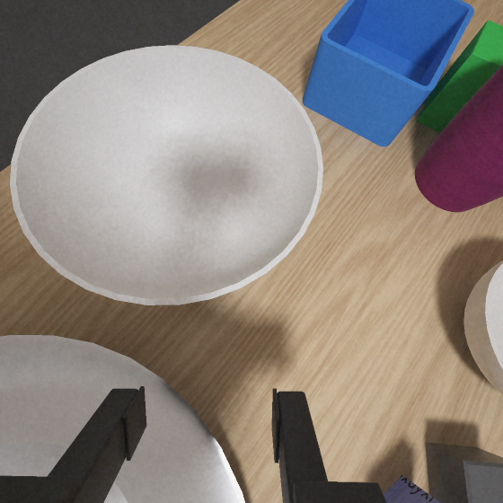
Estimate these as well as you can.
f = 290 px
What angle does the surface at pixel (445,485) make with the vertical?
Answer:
Around 0°
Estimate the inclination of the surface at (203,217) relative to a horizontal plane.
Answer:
Around 0°
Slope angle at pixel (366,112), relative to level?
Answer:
Around 90°
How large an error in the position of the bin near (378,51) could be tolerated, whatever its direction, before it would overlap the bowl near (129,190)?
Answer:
Around 5.0 cm
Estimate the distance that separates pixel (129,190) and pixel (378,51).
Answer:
Around 26.7 cm
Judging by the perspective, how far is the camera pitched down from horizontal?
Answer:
Around 71°
